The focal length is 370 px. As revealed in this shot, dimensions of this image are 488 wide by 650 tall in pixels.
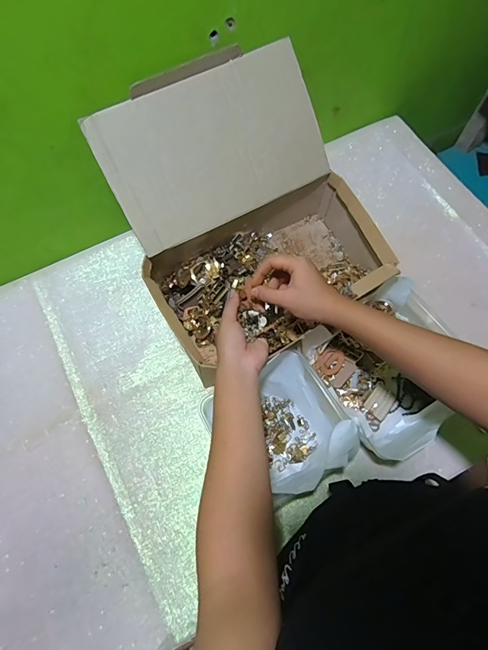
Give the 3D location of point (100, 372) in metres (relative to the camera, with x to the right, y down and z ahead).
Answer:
(-0.226, 0.075, 0.584)

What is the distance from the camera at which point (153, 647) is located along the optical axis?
0.449 meters

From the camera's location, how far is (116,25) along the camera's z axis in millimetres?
412

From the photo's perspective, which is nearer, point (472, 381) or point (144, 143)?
point (472, 381)

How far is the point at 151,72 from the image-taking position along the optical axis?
1.531 feet

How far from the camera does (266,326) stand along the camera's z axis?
474mm

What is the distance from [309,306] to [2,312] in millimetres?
523

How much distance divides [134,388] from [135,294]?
0.539 feet

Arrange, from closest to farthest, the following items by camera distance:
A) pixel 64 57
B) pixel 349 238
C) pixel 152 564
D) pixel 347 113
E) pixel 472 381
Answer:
pixel 472 381
pixel 64 57
pixel 152 564
pixel 349 238
pixel 347 113

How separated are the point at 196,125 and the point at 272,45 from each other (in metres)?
0.147

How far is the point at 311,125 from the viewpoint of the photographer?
0.552 metres

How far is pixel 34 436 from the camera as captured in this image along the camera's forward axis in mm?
549

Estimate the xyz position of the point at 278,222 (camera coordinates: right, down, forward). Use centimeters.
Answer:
(6.1, -17.9, 64.7)

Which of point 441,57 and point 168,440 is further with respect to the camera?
point 441,57

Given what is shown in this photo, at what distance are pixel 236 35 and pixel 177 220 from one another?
24.8 centimetres

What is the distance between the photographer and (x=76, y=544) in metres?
0.495

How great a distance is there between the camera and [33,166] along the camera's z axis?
504 mm

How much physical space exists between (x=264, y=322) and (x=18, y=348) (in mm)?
414

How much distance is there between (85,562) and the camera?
1.595ft

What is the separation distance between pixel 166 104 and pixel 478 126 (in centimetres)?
75.8

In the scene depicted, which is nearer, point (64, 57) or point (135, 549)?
point (64, 57)

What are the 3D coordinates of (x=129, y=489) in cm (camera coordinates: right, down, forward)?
(-16.1, 23.0, 51.8)

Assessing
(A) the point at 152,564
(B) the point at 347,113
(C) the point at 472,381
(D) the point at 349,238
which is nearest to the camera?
(C) the point at 472,381
